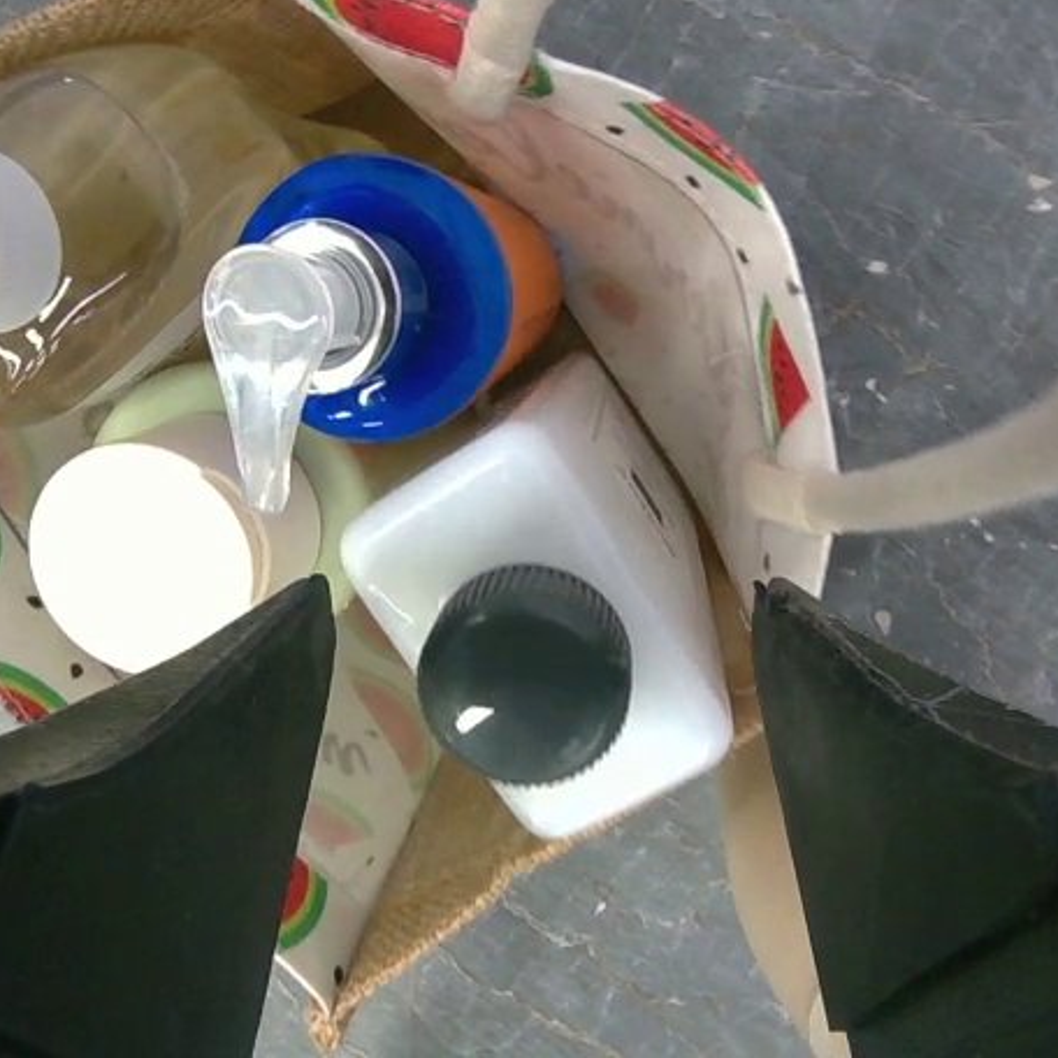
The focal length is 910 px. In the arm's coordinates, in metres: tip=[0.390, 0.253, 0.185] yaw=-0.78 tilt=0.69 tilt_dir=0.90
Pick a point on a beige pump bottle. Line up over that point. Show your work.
Beige pump bottle: at (31, 247)
Going straight down, the gripper lands at: (538, 606)
Error right in the image ≈ -0.082 m
Error up in the image ≈ 0.058 m
Image right, in the arm's axes = (cos(yaw), sin(yaw)) = (cos(-0.78), sin(-0.78)) = (0.711, -0.703)
Image up, in the arm's axes = (-sin(yaw), cos(yaw)) = (0.703, 0.711)
Move = error right · image right + error up · image up = -0.082 · (0.711, -0.703) + 0.058 · (0.703, 0.711) = (-0.018, 0.099) m
New position = tip + move = (0.390, 0.253) + (-0.018, 0.099) = (0.372, 0.352) m
Distance to move = √((-0.018)² + 0.099²) = 0.101 m
Lined up to begin with (within 0.02 m)? 0.101 ≥ 0.02, so no
